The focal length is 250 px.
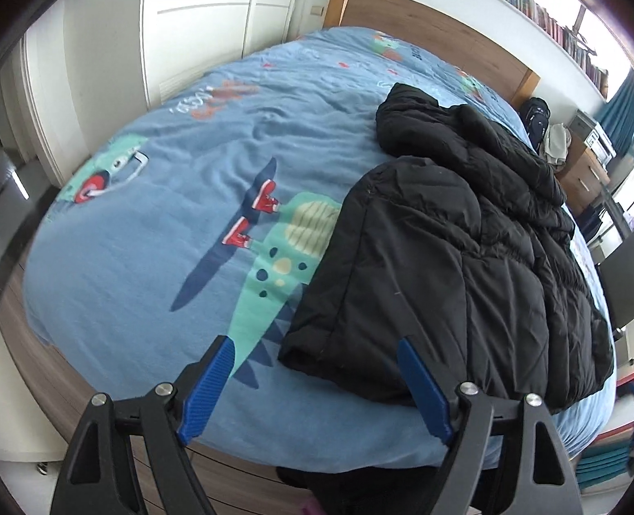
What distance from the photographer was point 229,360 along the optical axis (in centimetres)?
10.1

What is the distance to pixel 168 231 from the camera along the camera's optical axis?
23.8 centimetres

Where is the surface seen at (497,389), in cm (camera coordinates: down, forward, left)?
(11.7, 15.9, -16.4)

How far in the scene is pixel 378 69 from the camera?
2.530ft

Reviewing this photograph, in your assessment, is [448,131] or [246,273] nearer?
[246,273]

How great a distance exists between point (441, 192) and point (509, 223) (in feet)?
0.355

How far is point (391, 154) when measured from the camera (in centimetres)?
37.8

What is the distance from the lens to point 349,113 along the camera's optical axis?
1.433 ft

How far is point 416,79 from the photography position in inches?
33.54

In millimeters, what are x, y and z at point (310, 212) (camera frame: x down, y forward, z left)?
(-52, 288, 8)

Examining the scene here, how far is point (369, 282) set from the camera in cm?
20.0

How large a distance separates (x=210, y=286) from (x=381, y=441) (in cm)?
21.0

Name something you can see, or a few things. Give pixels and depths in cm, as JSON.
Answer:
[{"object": "bed", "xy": [156, 280], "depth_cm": 20.6}]

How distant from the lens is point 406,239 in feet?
0.748

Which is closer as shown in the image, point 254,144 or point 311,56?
point 254,144

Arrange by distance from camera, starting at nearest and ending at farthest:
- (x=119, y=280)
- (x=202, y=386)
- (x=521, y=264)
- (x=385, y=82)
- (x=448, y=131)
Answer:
(x=202, y=386) → (x=119, y=280) → (x=521, y=264) → (x=448, y=131) → (x=385, y=82)

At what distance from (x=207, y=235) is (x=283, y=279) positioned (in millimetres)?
96

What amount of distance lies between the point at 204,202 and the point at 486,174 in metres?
0.386
